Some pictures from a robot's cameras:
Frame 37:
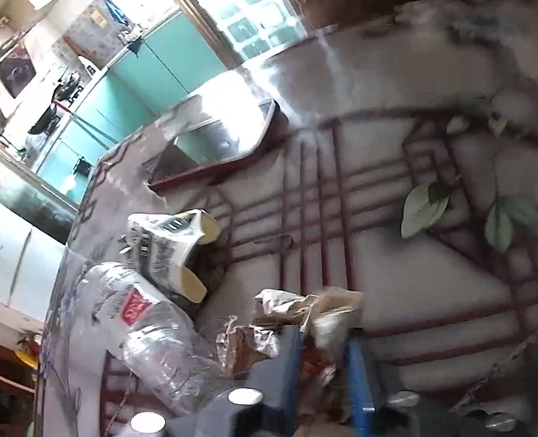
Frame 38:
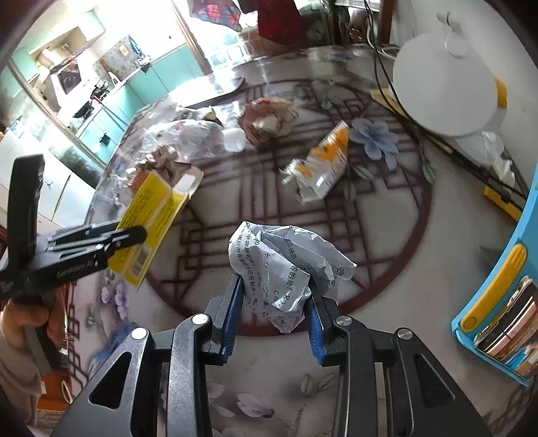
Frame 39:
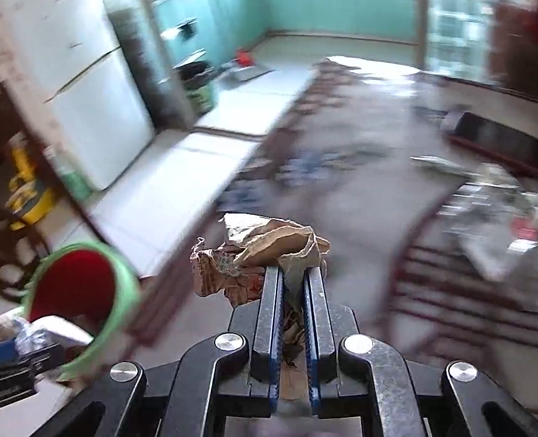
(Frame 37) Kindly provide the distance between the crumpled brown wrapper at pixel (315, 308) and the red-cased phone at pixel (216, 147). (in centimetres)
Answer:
Approx. 23.3cm.
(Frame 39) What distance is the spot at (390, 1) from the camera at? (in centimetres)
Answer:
Approx. 198.6cm.
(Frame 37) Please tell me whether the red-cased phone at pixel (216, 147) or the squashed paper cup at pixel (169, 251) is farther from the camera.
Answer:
The red-cased phone.
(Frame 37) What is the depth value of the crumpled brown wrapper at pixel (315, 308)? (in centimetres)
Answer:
Approx. 11.3cm.
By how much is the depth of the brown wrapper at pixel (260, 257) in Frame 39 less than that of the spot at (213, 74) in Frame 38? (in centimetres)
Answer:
34.5cm.
